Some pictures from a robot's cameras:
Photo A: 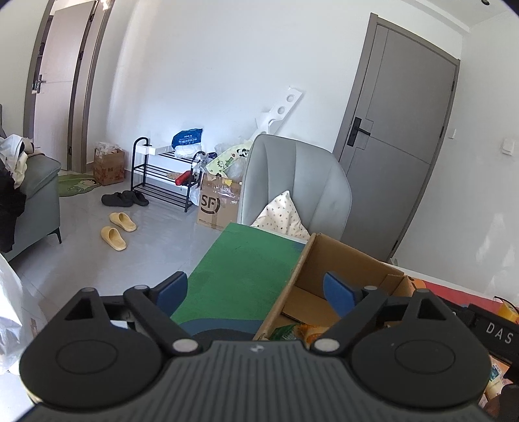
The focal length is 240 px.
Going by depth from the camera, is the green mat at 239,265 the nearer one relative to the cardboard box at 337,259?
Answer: No
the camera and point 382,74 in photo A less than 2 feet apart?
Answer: No
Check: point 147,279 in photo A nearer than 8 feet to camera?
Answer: Yes
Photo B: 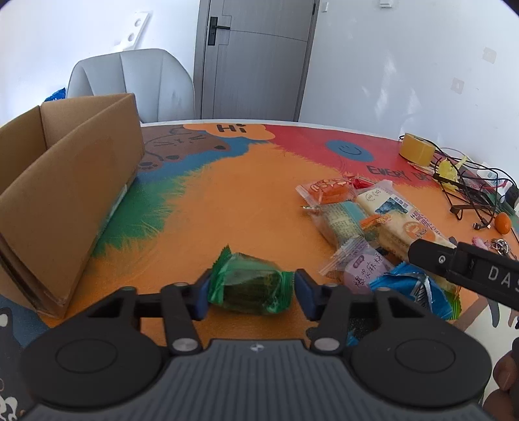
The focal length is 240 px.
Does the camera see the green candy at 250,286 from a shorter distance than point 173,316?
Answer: No
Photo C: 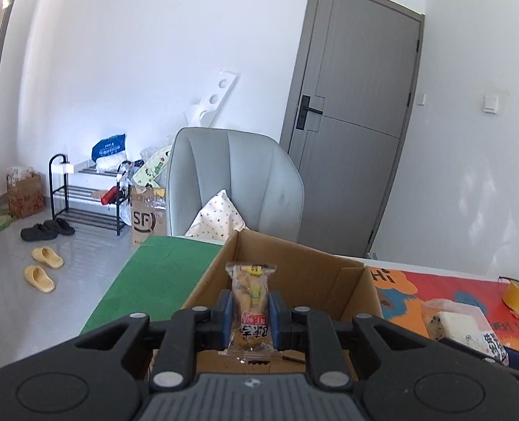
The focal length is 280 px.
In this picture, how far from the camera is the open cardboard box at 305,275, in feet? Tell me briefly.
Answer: Close to 1.0 feet.
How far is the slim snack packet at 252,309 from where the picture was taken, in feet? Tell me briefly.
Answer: Estimated at 0.4 feet.
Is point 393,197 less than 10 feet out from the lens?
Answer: Yes
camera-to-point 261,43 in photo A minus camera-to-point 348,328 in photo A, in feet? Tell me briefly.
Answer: by 4.8 feet
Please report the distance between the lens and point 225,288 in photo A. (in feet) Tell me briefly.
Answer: Somewhere near 1.1 feet.
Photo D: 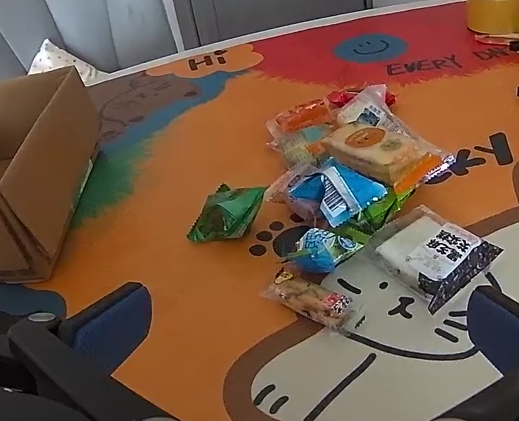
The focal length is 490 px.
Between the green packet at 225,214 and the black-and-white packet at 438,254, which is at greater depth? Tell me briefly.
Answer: The green packet is the more distant one.
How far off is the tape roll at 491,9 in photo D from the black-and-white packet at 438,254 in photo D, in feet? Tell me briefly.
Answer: Approximately 1.4 feet.
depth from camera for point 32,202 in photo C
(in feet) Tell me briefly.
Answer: Depth: 5.8 feet.
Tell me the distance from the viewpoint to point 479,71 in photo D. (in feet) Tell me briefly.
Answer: Maybe 1.7 feet.
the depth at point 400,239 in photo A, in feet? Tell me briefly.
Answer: Somewhere near 6.1 feet.
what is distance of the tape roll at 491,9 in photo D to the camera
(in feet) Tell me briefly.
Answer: Its depth is about 1.8 feet.
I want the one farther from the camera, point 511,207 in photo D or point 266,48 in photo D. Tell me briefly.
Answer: Farther: point 266,48 in photo D
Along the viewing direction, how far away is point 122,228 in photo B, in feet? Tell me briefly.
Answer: Approximately 0.6 feet.
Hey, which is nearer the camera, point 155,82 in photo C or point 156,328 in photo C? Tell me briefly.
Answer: Point 156,328 in photo C is closer to the camera.
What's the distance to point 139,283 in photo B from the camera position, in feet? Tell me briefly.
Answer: Looks like 0.5 feet.
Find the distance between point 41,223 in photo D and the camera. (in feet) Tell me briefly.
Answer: Depth: 1.2 feet.
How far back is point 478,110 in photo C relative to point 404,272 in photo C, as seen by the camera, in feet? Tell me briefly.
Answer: It's 1.7 feet deeper.
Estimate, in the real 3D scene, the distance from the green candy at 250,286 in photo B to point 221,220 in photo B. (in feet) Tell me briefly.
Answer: 0.3 feet or so.
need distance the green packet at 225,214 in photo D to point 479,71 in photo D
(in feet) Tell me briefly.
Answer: I get 1.2 feet.
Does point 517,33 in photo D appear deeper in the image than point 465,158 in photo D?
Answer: Yes
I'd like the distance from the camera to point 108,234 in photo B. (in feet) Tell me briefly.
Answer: Its depth is about 0.6 feet.
